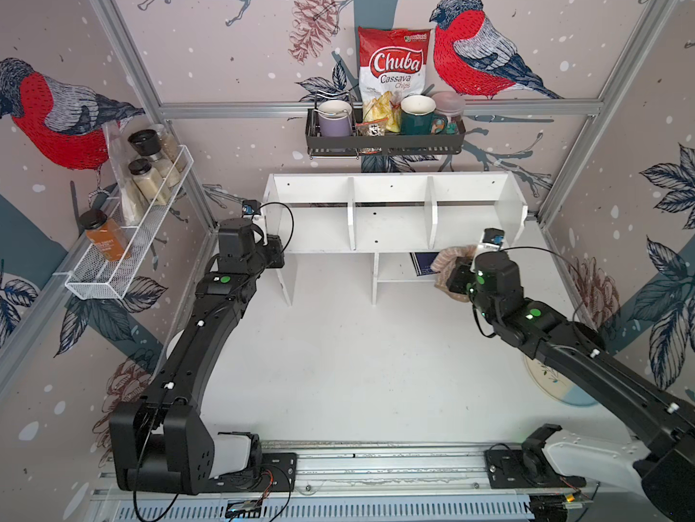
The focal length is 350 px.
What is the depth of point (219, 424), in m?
0.81
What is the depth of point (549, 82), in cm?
93.1
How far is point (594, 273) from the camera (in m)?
1.02
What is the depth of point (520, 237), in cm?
80.0
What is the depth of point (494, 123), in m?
1.04
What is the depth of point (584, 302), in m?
1.06
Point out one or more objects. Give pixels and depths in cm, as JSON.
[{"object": "white wire spice rack", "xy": [101, 274], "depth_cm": 69.8}, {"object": "orange spice jar", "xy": [109, 238], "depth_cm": 67.4}, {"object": "pink lidded jar", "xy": [450, 104], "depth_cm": 86.0}, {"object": "lilac mug", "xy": [335, 115], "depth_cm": 80.5}, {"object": "green mug", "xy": [418, 115], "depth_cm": 81.6}, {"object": "yellow snack packet", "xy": [382, 113], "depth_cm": 86.1}]
